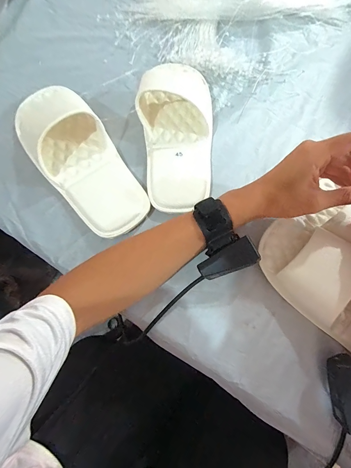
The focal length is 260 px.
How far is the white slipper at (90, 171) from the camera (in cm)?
35.3
